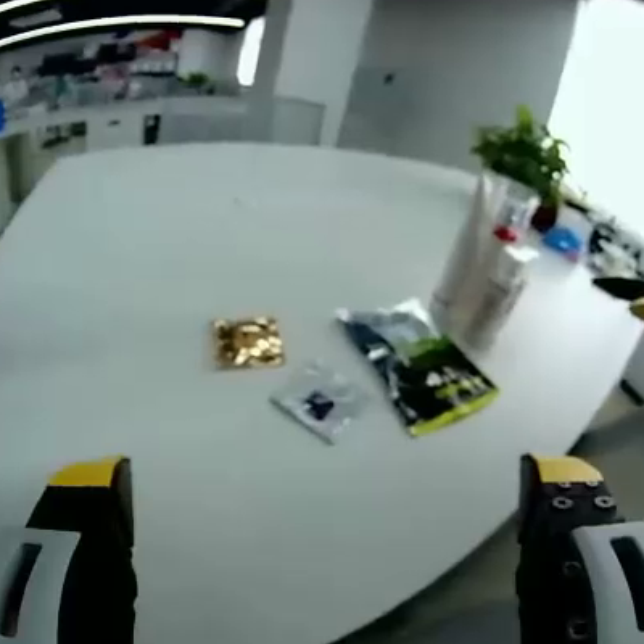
the small gold foil packet located at x=247, y=343 depth estimate - 311 mm.
the small gold foil packet located at x=247, y=343 - width - 62 mm.
